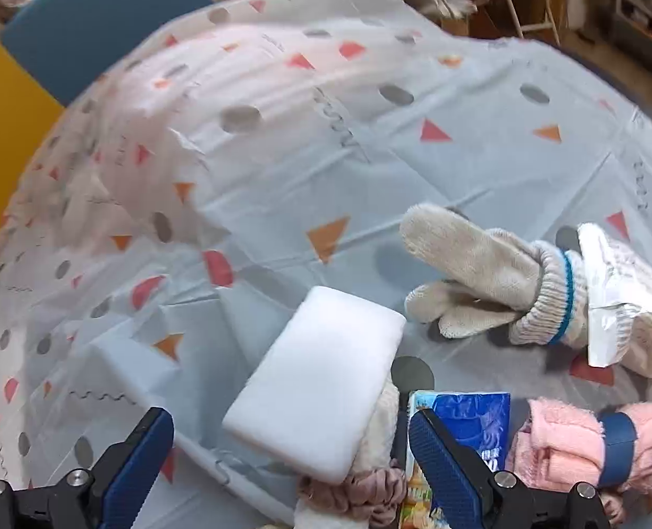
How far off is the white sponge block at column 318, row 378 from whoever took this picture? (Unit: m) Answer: approx. 0.140 m
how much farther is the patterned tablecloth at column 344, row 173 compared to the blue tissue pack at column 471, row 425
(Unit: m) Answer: approx. 0.090 m
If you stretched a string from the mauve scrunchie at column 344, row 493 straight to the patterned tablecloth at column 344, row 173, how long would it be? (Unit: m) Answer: approx. 0.192 m
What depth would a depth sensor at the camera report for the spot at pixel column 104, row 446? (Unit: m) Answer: approx. 0.186 m
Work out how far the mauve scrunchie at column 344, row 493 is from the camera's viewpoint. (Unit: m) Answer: approx. 0.113 m
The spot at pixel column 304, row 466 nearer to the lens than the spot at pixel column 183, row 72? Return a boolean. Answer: true
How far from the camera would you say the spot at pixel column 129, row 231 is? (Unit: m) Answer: approx. 0.305 m
